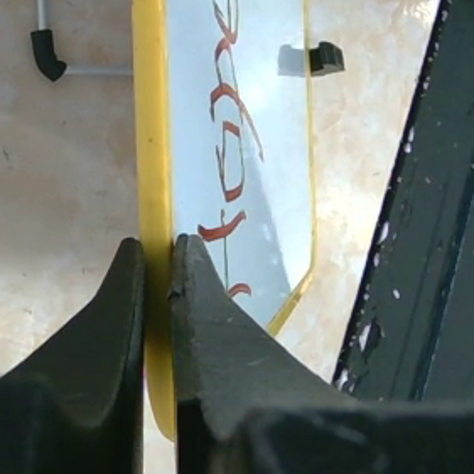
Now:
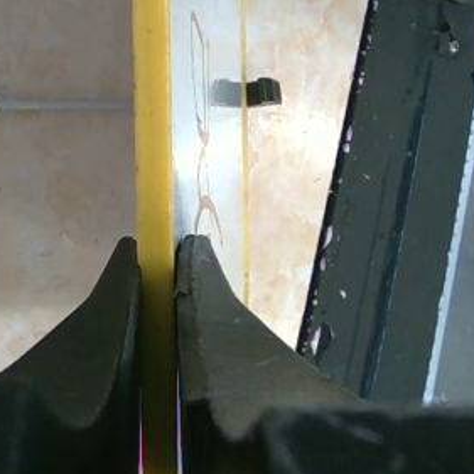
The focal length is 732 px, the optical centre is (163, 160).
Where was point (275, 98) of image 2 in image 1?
[338, 64]
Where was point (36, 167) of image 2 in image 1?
[100, 109]
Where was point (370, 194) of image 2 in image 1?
[430, 198]
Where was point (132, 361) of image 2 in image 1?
on the gripper
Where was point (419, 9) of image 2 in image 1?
out of view
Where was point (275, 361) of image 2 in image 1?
on the gripper
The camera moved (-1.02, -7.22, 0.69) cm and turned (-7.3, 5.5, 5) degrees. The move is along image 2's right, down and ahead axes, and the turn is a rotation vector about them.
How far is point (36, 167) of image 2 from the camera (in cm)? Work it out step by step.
Match in image 1: (100, 109)
Lens distortion: small
With the camera's turn undone = (100, 109) rotated by (7.3, -5.5, -5) degrees = (18, 22)
Shift in y = 22 - 167 = -145 px
Pixels from centre = 22 - 160 = -138 px
Depth = (focal length * move down - pixels from centre * move ahead) / shift = (732 * (-7.22) - (-138) * 0.69) / (-145) = (-5285.04 - (-95.22)) / (-145) = -5189.82 / (-145) = 35.8 cm
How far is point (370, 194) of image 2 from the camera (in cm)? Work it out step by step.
Match in image 1: (430, 198)
Lens distortion: small
With the camera's turn undone = (430, 198) rotated by (7.3, -5.5, -5) degrees = (352, 85)
Shift in y = 85 - 194 = -109 px
Pixels from centre = 85 - 160 = -75 px
Depth = (focal length * move down - pixels from centre * move ahead) / shift = (732 * (-7.22) - (-75) * 0.69) / (-109) = (-5285.04 - (-51.75)) / (-109) = -5233.29 / (-109) = 48.0 cm
